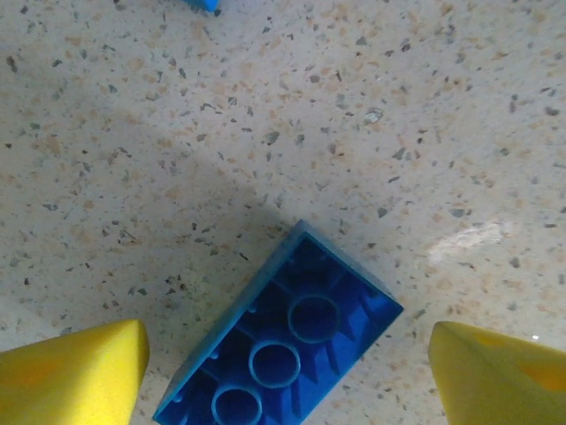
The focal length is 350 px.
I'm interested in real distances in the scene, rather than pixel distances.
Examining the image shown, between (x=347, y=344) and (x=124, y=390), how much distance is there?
0.057 m

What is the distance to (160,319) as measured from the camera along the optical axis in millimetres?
110

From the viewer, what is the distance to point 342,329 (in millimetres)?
92

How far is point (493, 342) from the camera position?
76 mm

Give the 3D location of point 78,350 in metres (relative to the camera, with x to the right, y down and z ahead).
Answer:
(-0.043, 0.029, 0.072)

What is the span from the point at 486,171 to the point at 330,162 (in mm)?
47

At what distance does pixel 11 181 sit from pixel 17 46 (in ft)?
0.127

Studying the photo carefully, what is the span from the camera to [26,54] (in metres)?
0.097

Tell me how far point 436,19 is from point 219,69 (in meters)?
0.062

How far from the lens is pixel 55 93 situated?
9.9cm

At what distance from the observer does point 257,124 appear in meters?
0.100

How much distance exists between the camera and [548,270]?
0.350 ft

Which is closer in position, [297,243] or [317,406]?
[297,243]

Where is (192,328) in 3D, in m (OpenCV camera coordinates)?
(-0.029, 0.037, 0.110)

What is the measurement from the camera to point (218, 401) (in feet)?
0.302
